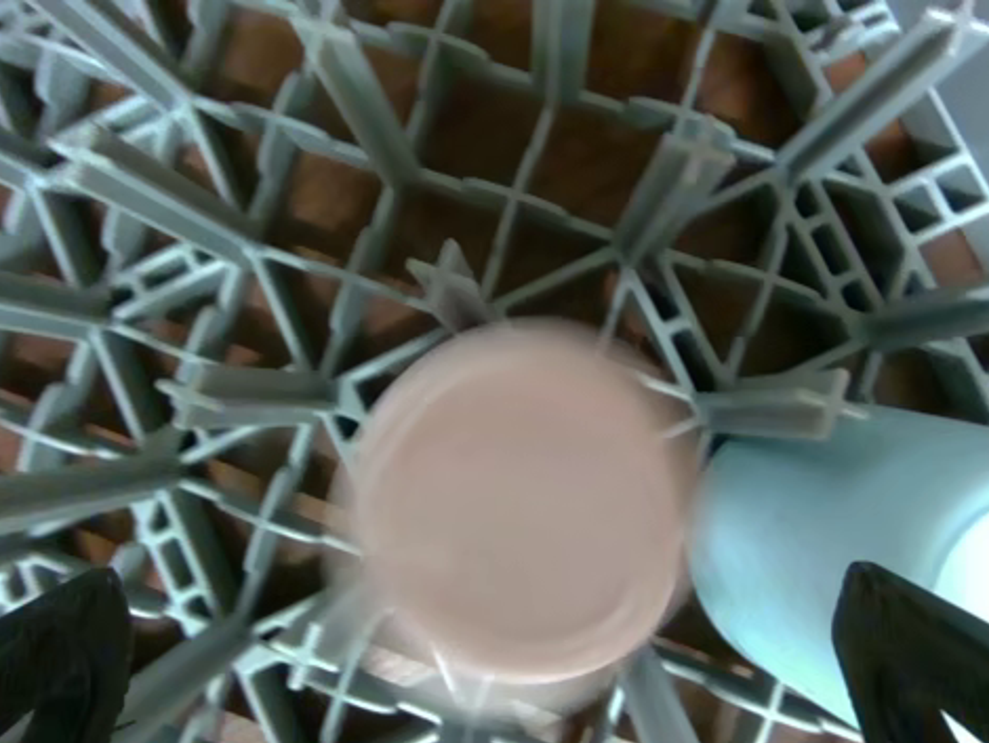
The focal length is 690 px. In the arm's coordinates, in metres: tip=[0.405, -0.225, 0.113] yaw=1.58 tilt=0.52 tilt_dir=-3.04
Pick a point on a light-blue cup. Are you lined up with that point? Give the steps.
Light-blue cup: at (895, 550)
Spot straight below the gripper: (509, 526)
Gap right in the picture ≈ 0.068 m
Gap up in the picture ≈ 0.007 m, ignoring height (the point only appears below the landing spot because of the viewpoint)
Picture right, in the arm's axes = (cos(yaw), sin(yaw)) = (cos(1.58), sin(1.58)) = (-0.009, 1.000)
Picture up, in the arm's axes = (-sin(yaw), cos(yaw)) = (-1.000, -0.009)
Move = gap right · picture right + gap up · picture up = 0.068 · (-0.009, 1.000) + 0.007 · (-1.000, -0.009) = (-0.008, 0.068) m
Target = tip + move = (0.405, -0.225) + (-0.008, 0.068) = (0.397, -0.157) m
Distance to move = √((-0.008)² + 0.068²) = 0.068 m
Lined up (within 0.02 m)? 0.068 ≥ 0.02, so no
